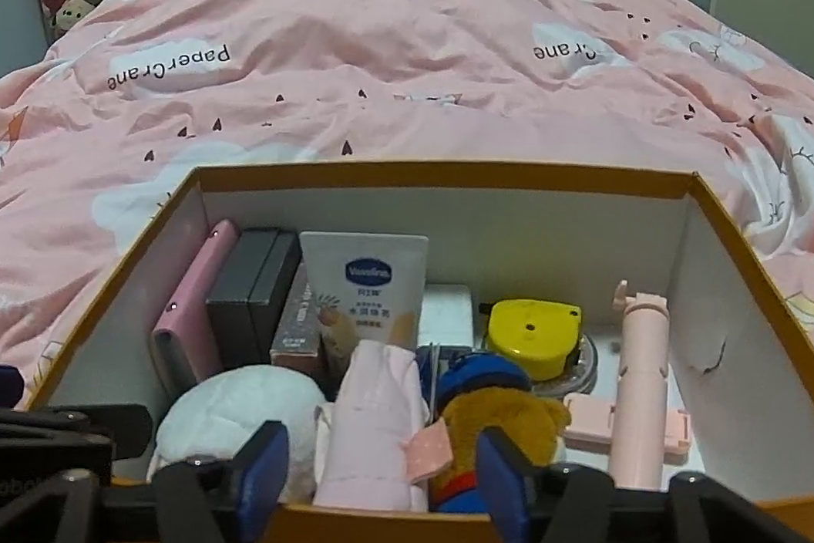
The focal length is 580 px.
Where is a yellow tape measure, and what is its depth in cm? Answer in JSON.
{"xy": [533, 336], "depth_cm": 31.8}
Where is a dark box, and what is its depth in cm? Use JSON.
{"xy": [240, 297], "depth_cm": 28.4}
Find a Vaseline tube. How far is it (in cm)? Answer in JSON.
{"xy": [367, 286], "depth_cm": 27.0}
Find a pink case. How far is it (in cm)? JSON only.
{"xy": [186, 325], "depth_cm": 27.6}
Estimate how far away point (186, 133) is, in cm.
59.5
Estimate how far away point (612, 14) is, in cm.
90.0
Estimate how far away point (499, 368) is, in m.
0.268
